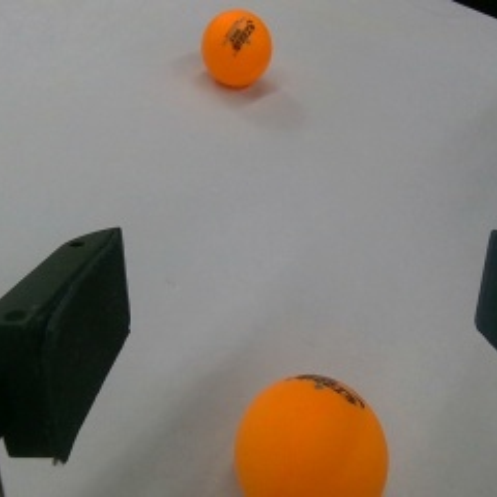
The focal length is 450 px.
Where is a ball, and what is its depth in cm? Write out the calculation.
Position in the image: (309, 440)
Edges: (237, 435), (384, 435)
Size in pixels = 384 - 237 = 147 px
Real size ≈ 3.7 cm
Distance = focal length × real size / size in pixels = 450 × 3.7 / 147 = 11.3 cm
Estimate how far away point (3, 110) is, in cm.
22.3
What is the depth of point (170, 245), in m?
0.185
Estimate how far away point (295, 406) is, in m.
0.111
